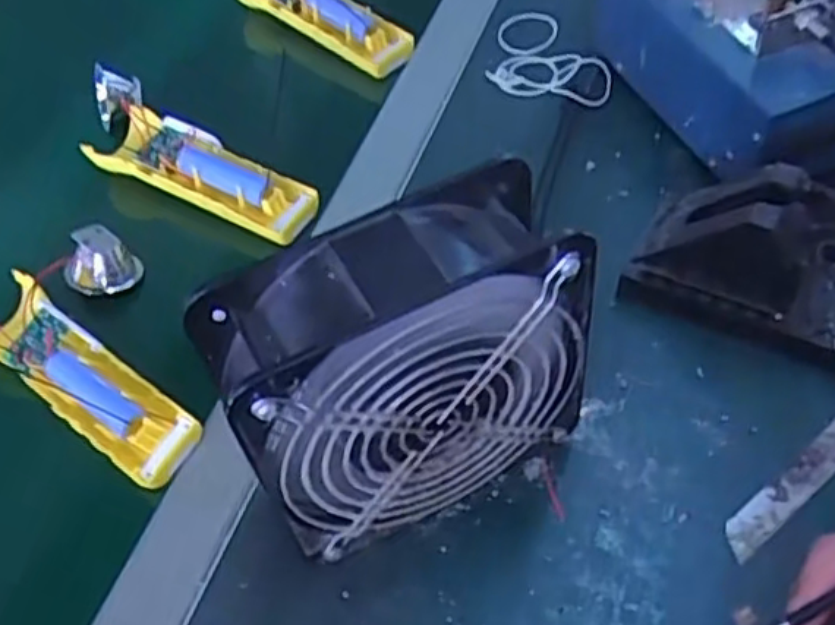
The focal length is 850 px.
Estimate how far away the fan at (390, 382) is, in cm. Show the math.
Endpoints: (225, 419), (597, 248)
Actual span ≈ 17.5 cm
Apparent span = sqrt((597 - 225)^2 + (419 - 248)^2) = 409 px
Depth = focal length * actual span / apparent span = 850 * 17.5 / 409 = 36.4 cm
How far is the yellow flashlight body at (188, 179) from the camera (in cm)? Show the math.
Endpoints: (81, 144), (297, 236)
Actual span ≈ 15.0 cm
Apparent span = sqrt((297 - 81)^2 + (236 - 144)^2) = 235 px
Depth = focal length * actual span / apparent span = 850 * 15.0 / 235 = 54.3 cm
